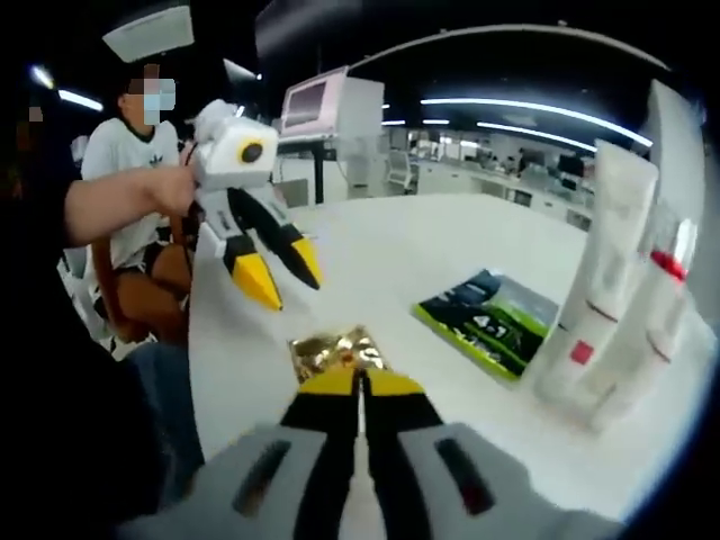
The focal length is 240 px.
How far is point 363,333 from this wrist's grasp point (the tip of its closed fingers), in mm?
65

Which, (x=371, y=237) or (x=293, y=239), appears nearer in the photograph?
(x=293, y=239)

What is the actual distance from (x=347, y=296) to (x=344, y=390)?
0.153 m

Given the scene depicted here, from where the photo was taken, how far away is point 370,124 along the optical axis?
385.9 centimetres

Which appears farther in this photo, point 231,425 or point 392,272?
point 392,272

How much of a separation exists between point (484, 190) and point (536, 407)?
2893mm

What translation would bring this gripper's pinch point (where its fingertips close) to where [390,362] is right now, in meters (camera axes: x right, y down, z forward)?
(0.012, 0.016, 0.038)

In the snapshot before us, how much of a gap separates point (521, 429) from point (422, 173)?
3108mm

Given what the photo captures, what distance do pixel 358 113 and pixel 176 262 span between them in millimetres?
4234

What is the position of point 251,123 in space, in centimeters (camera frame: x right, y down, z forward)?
(-9.7, -12.9, 16.8)

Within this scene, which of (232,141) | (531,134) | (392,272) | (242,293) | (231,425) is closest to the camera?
(231,425)

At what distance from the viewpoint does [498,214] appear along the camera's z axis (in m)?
0.617

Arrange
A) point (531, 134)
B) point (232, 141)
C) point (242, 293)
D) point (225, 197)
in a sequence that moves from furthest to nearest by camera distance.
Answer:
1. point (531, 134)
2. point (242, 293)
3. point (225, 197)
4. point (232, 141)

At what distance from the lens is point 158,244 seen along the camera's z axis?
65.8cm

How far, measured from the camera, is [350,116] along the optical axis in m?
3.708

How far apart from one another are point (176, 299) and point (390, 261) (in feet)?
2.462

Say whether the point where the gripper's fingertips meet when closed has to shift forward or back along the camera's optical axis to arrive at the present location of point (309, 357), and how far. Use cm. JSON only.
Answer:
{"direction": "forward", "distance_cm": 4.0}

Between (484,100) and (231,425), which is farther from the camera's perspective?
(484,100)

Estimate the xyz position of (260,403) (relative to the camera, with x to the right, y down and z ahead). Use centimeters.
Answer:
(-6.5, 8.9, 12.7)

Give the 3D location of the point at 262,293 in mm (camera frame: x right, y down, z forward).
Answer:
(-71, 19, 163)

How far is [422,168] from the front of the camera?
281.2 centimetres

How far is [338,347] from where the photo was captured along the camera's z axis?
0.178 meters

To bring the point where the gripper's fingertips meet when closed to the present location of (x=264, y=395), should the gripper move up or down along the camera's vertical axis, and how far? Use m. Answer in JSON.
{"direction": "down", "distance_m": 0.031}

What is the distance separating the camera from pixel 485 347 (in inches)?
6.64

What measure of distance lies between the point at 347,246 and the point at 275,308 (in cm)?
19.8

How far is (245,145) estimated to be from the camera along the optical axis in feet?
0.539

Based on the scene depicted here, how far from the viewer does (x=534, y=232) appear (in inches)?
19.32
